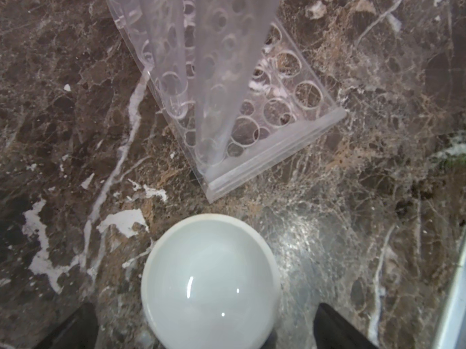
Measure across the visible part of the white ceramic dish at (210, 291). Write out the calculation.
Real size ≈ 6.5 cm
Edge pixels: (146, 316), (276, 265)
Apparent size = √((276 − 146)² + (316 − 265)²) = 140 px
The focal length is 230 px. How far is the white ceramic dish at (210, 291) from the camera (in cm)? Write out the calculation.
Distance from the camera = focal length × real size ÷ apparent size = 230 × 6.5 ÷ 140 = 10.7 cm
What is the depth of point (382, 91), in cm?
15.2
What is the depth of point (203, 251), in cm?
11.5
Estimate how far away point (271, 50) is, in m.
0.154
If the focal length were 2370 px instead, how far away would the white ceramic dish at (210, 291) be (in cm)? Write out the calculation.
Distance from the camera = focal length × real size ÷ apparent size = 2370 × 6.5 ÷ 140 = 110.0 cm
